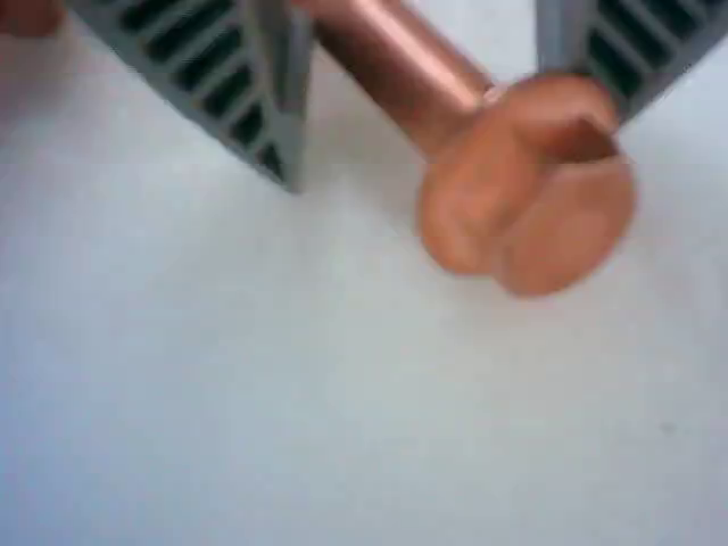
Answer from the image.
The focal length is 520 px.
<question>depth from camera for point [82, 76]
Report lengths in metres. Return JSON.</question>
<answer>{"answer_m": 0.11}</answer>
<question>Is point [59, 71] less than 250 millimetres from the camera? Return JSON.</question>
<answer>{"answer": true}</answer>
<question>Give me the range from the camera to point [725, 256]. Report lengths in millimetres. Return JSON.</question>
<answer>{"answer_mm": 123}</answer>
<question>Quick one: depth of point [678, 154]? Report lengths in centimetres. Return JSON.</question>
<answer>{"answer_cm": 11}</answer>
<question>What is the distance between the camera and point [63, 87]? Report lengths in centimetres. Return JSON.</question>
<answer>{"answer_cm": 11}</answer>
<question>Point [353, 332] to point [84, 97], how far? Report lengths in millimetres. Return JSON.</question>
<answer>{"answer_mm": 82}</answer>
